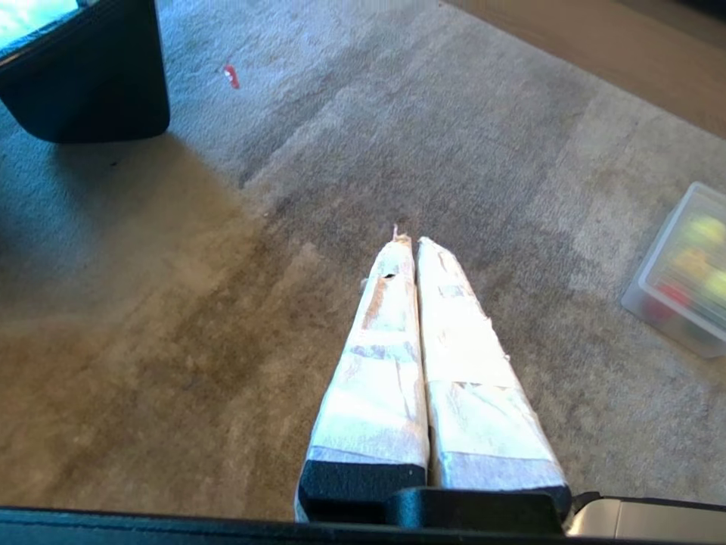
[INFO] depth of point (625,97) (cm): 104.8
[INFO] nearest pick (point (539,170), point (700,348)): point (700,348)
[INFO] point (121,424) camera depth (cm): 65.0
[INFO] lens-to-point (480,124) distance (cm): 96.9
[INFO] which nearer point (141,291) or point (80,435): point (80,435)
